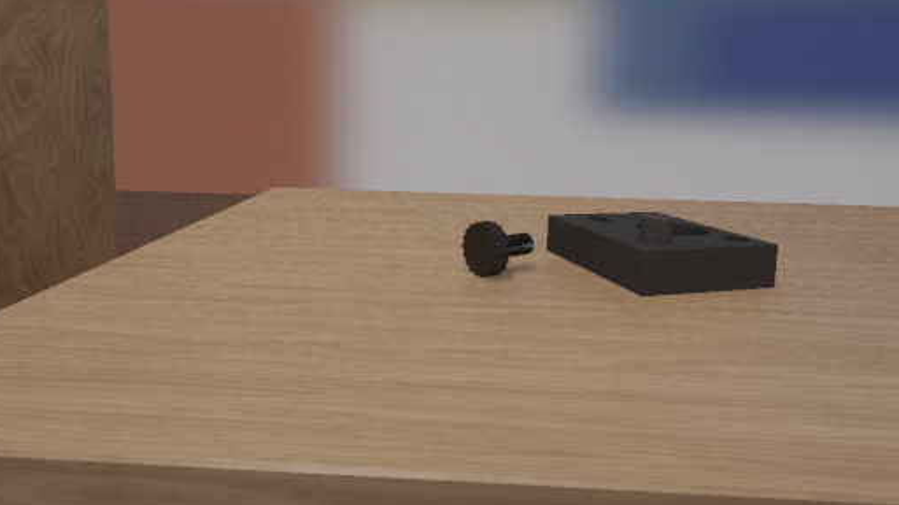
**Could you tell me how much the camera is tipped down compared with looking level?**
approx. 13 degrees

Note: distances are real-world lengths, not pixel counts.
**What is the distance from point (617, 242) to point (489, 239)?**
approx. 8.6cm

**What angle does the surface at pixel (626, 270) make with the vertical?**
approx. 0 degrees

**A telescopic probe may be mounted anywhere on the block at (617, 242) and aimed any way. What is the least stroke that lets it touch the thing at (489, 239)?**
approx. 4.1cm

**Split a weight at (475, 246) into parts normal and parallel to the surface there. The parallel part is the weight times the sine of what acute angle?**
approx. 90 degrees

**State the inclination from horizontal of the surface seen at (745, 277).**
approx. 90 degrees

